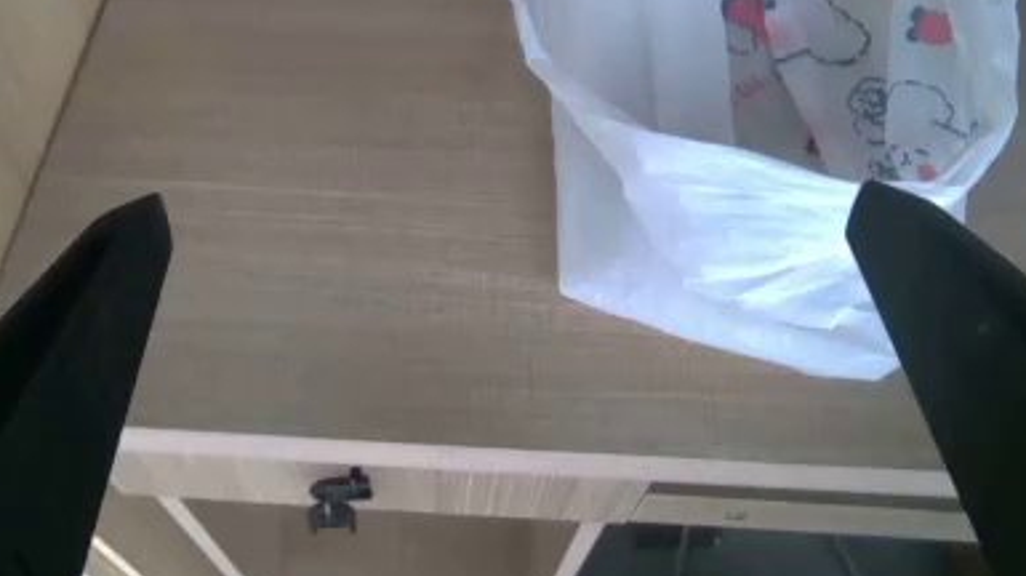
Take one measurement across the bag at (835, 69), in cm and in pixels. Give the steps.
True size ≈ 19.4 cm
Edge pixels: (531, 69), (1019, 69)
Size in the image = 1019 − 531 = 488 px
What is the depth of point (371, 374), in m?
0.375
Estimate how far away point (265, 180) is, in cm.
43.2
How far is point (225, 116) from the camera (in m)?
0.455
